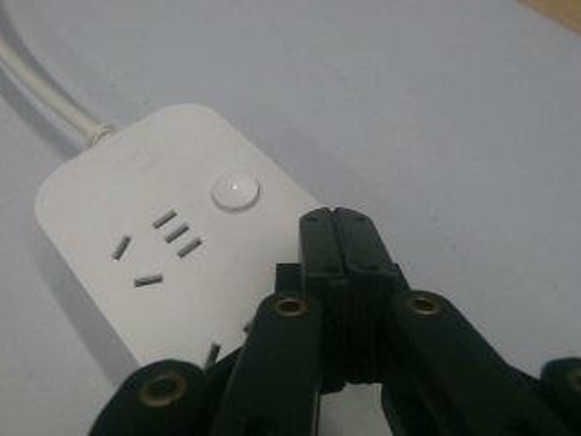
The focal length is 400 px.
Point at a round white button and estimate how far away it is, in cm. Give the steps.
Position in the image: (236, 186)
Edges: (213, 191), (258, 191)
Apparent size = 258 - 213 = 45 px
Physical size ≈ 1.4 cm
Distance from the camera = focal length × physical size / apparent size = 400 × 1.4 / 45 = 12.4 cm
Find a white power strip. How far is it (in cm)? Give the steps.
Position in the image: (169, 211)
Edges: (93, 296), (277, 166)
Apparent size = √((277 - 93)² + (296 - 166)²) = 225 px
Physical size ≈ 6.6 cm
Distance from the camera = focal length × physical size / apparent size = 400 × 6.6 / 225 = 11.7 cm
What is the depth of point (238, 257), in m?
0.112
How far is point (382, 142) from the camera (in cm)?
17.7
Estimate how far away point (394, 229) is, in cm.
15.5
